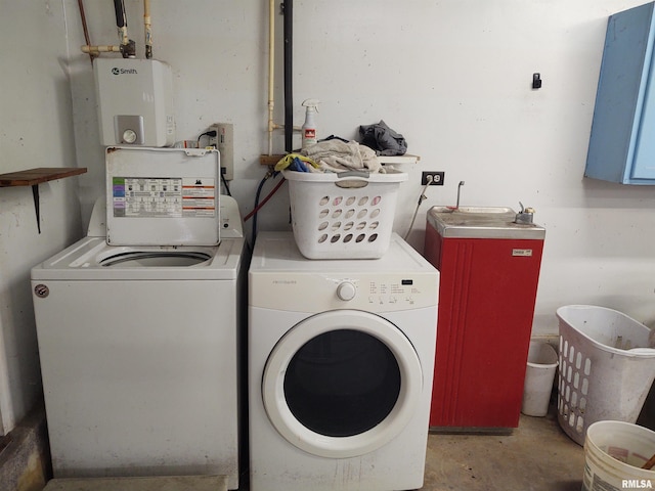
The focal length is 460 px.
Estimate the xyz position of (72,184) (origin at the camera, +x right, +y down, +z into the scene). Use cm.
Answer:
(-112, -27, 201)

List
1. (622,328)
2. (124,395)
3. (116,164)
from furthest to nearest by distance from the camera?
(622,328) > (116,164) > (124,395)

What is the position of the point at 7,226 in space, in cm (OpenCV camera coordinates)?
(-107, -6, 154)

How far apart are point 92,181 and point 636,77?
7.77 ft

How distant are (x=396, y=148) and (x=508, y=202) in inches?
26.3

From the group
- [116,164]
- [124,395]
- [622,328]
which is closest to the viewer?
[124,395]

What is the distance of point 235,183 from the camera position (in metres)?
2.12

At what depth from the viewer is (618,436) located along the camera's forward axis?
1779 millimetres

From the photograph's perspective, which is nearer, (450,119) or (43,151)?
(43,151)

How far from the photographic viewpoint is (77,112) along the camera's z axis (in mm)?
2004

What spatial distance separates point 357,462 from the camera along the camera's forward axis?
1677 millimetres

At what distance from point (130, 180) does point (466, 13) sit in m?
1.61

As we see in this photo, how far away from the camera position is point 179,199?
1881mm

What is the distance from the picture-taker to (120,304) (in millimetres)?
1481

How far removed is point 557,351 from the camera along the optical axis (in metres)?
2.35

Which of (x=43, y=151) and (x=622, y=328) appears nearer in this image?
(x=43, y=151)

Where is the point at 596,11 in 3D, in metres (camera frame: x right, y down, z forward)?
(1.20, -1.05, 2.05)

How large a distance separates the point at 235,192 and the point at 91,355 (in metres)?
0.93

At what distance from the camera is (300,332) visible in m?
1.52

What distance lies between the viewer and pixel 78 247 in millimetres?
1776

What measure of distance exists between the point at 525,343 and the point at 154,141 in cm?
175

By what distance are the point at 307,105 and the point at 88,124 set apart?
97 centimetres

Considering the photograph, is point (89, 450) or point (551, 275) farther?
point (551, 275)
